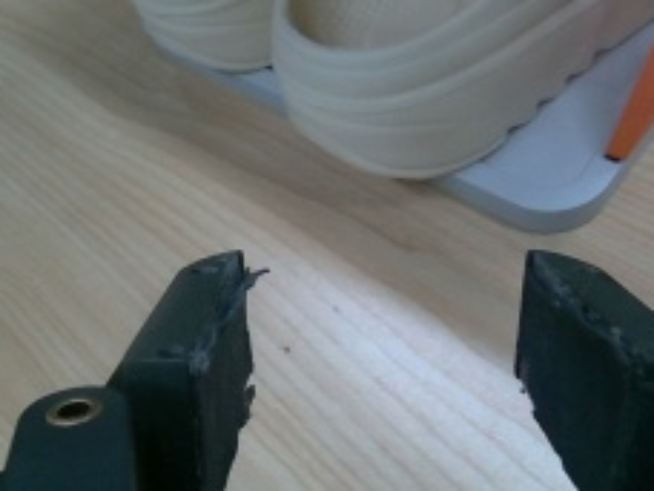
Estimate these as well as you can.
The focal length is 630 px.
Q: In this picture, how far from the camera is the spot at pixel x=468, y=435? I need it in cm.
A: Roughly 18.1 cm.
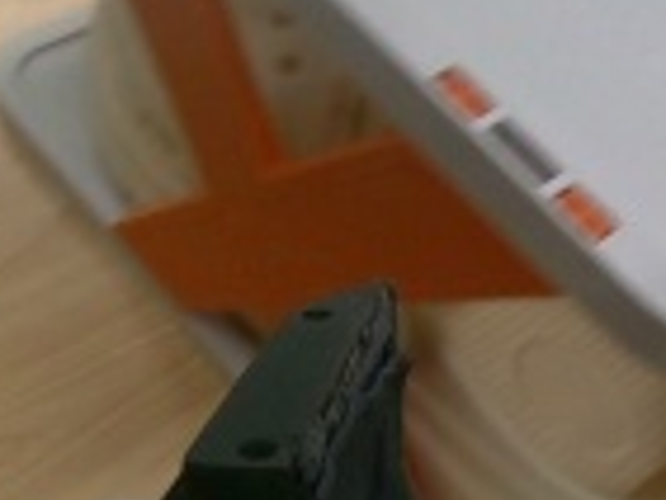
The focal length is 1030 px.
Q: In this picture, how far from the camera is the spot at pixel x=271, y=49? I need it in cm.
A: Roughly 20.2 cm.
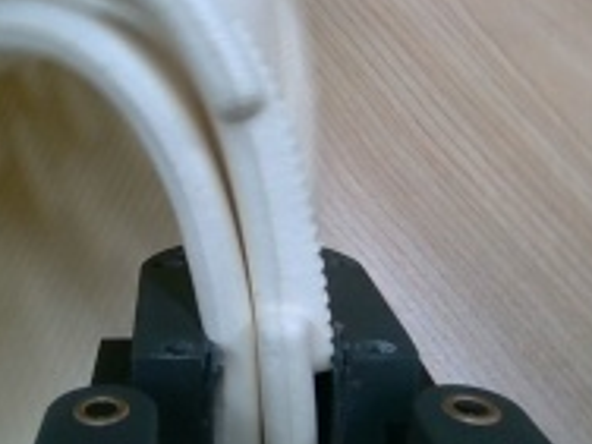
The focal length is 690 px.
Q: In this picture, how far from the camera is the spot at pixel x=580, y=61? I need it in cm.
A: Roughly 19.8 cm.
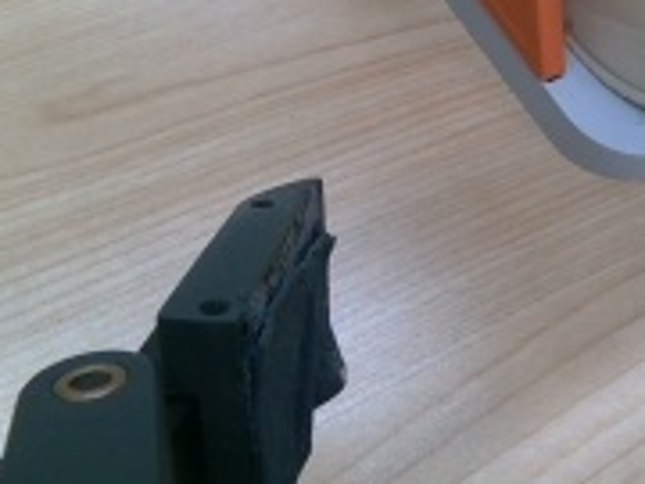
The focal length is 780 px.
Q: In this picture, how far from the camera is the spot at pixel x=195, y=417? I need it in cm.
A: Roughly 7.7 cm.
